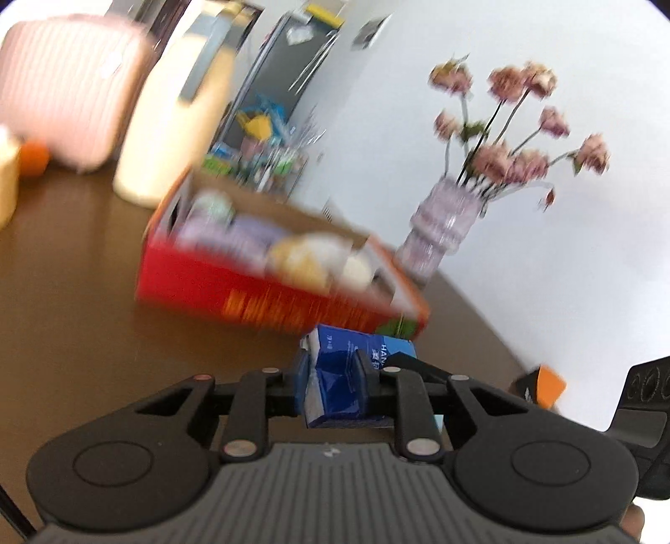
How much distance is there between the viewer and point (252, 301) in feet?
0.95

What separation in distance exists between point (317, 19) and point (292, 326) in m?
3.21

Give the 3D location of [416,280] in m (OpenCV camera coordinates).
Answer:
(0.195, 0.003, 0.717)

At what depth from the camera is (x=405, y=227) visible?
1129 millimetres

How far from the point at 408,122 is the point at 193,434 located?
56.13 inches

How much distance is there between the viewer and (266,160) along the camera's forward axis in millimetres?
2069

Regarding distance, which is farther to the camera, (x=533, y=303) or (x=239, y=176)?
(x=239, y=176)

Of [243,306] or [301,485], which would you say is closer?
[301,485]

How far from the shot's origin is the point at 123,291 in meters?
0.25

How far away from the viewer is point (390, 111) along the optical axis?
136.5cm

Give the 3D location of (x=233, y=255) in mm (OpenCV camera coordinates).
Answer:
(-95, -24, 290)

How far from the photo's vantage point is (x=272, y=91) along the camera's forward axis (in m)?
2.56

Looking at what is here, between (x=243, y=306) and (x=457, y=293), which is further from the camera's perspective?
(x=457, y=293)

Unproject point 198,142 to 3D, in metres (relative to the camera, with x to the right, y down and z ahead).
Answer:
(-0.194, -0.197, 0.389)

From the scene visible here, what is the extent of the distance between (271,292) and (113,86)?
0.39m

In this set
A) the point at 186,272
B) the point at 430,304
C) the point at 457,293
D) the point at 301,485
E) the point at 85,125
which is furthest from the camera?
the point at 457,293

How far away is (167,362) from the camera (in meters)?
0.22

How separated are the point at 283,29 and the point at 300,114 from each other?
0.92 metres

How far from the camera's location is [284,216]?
485mm

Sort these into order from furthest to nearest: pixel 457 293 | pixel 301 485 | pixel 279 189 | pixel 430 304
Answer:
1. pixel 279 189
2. pixel 457 293
3. pixel 430 304
4. pixel 301 485

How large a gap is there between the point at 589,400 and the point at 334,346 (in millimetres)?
682

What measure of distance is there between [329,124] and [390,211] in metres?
1.09

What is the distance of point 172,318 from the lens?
26.0 cm
